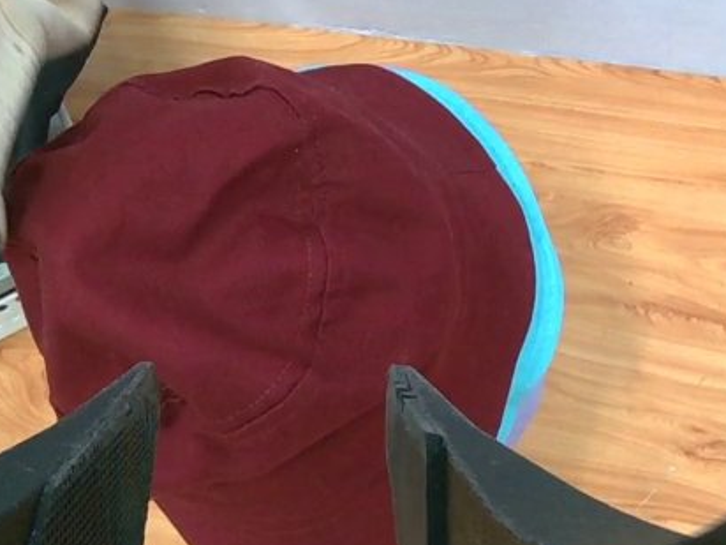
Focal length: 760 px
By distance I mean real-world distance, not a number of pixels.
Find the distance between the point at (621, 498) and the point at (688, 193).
21.5 cm
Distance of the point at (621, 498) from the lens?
44.0 cm
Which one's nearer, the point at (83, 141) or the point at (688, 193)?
the point at (83, 141)
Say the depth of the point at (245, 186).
24.0 cm
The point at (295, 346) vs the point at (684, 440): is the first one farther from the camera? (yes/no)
no
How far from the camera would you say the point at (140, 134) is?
23.6 cm
